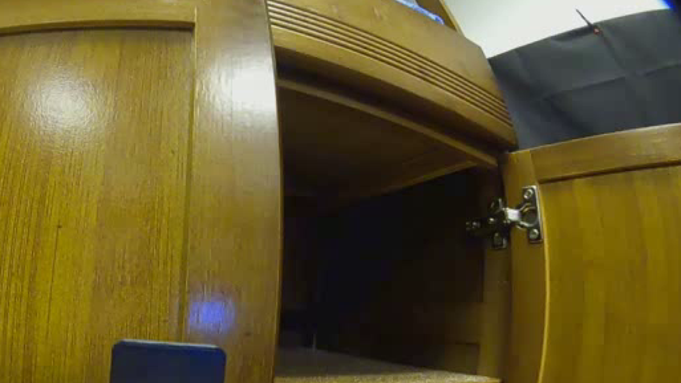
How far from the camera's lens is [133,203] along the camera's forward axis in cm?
14.3

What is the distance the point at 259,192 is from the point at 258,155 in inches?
0.67

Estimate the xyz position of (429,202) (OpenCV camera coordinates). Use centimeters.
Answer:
(9.8, 0.8, 46.4)

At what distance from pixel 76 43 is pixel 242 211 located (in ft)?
0.37

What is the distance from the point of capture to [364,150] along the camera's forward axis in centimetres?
39.4

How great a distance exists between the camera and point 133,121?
153 mm

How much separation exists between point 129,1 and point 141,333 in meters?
0.17

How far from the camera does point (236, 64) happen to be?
178 millimetres

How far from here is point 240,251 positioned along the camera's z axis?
0.15 meters

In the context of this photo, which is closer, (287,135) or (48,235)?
(48,235)

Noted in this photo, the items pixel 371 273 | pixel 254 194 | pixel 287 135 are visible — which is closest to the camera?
pixel 254 194

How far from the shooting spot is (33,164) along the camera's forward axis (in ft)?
0.42

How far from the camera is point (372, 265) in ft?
1.72

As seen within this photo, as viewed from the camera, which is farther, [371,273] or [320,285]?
[320,285]

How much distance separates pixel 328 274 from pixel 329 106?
1.177 ft

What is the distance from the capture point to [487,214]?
0.39m

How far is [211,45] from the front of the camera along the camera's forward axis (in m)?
0.18

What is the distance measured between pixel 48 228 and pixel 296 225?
0.49 meters

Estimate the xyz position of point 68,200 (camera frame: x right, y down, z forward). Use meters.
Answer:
(-0.097, 0.000, 0.131)

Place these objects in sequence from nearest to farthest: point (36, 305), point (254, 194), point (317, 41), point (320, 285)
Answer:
point (36, 305) < point (254, 194) < point (317, 41) < point (320, 285)

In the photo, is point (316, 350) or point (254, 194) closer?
point (254, 194)

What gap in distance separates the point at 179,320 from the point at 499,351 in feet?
1.03

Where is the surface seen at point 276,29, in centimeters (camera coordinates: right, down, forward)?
(-2.9, -12.1, 26.3)
